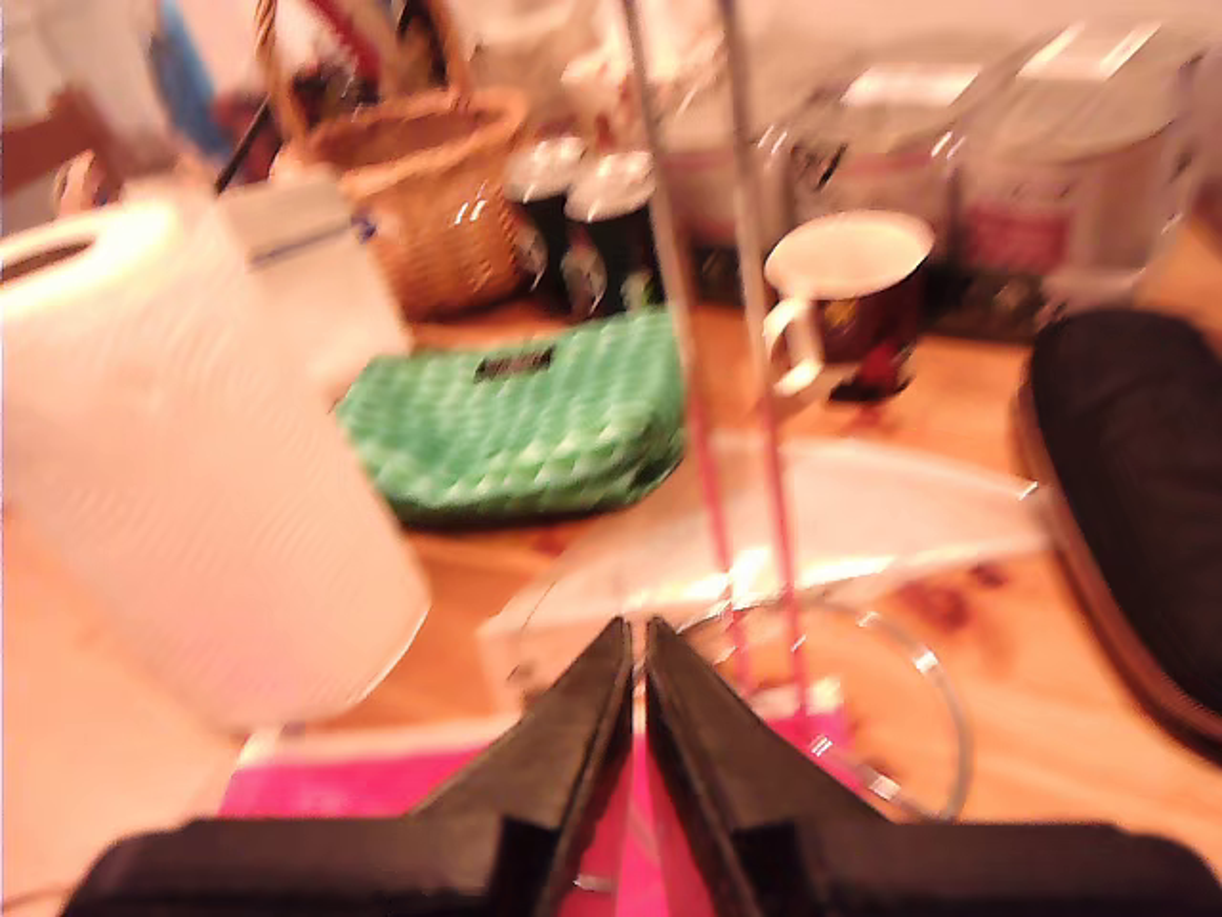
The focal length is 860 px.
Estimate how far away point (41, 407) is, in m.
0.277
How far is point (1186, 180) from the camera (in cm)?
46.9
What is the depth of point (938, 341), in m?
0.516
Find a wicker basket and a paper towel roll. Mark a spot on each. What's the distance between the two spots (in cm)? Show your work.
Wicker basket: pixel (417, 161), depth ≈ 57.9 cm
Paper towel roll: pixel (176, 457), depth ≈ 30.6 cm
Difference across the image ≈ 20.0 cm
Depth difference = 57.9 - 30.6 = 27.3 cm
Distance = √(difference across the image² + depth difference²) = √(20.0² + 27.3²) = 33.8 cm
